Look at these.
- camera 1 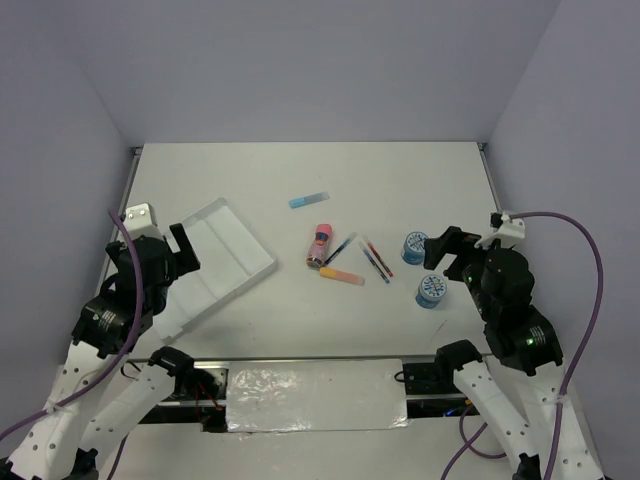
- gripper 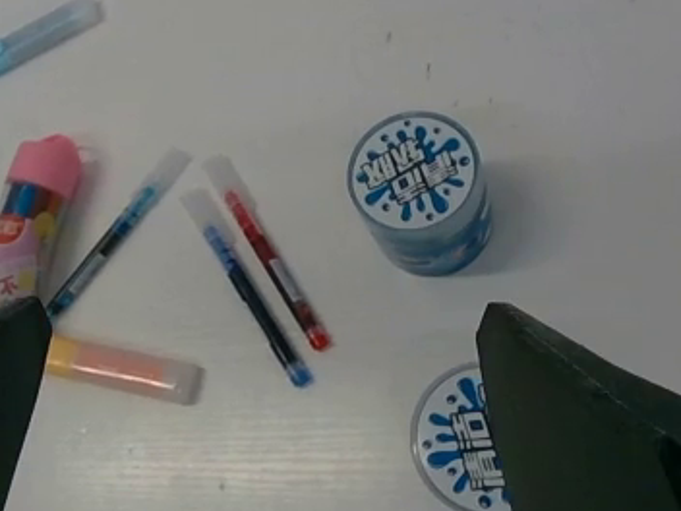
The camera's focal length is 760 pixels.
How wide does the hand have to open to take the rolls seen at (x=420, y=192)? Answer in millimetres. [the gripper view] 61 millimetres
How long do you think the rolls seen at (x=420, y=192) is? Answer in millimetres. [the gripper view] 88 millimetres
